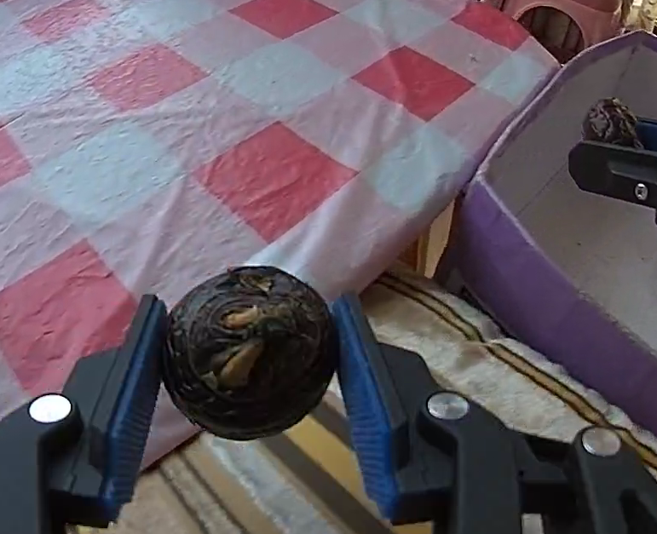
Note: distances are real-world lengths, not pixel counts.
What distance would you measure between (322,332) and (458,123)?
0.194 meters

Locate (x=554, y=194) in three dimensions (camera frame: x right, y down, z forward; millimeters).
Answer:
(186, -52, 400)

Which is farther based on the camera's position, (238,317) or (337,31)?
(337,31)

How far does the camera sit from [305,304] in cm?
11.3

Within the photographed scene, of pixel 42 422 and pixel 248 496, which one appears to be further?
pixel 248 496

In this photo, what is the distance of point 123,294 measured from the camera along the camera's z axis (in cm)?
19.4

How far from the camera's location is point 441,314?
0.223m

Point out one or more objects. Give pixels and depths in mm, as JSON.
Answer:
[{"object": "dark wrinkled round fruit", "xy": [247, 352], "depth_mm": 104}, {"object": "checked cloth", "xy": [102, 96], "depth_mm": 261}, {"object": "purple box", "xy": [594, 335], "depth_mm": 204}]

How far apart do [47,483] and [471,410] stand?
2.58 inches

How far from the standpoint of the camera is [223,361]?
0.338 feet

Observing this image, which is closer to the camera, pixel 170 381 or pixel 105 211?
pixel 170 381

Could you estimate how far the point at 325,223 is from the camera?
0.731 feet

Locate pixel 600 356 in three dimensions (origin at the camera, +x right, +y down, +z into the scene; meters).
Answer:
(0.119, 0.043, 0.206)

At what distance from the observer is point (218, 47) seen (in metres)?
0.295

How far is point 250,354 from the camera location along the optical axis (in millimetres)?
104

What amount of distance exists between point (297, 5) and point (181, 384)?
0.307 meters

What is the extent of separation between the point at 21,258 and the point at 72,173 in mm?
53

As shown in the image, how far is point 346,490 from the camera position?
15.0 centimetres
